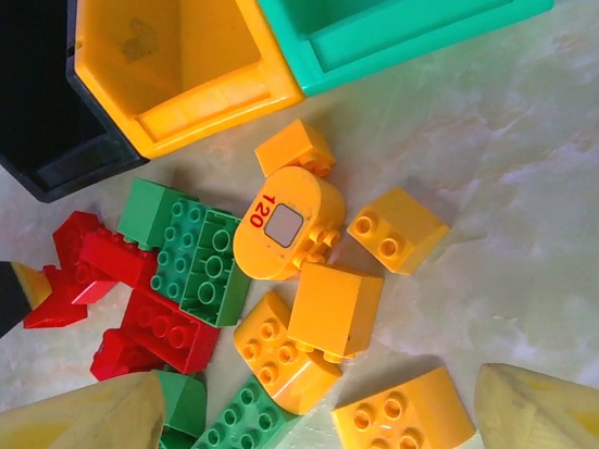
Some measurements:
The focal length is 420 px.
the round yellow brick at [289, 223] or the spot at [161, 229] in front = round yellow brick at [289, 223]
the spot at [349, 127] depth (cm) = 24.5
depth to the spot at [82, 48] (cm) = 25.2
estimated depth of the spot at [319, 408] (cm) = 22.8
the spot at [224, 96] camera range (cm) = 24.0
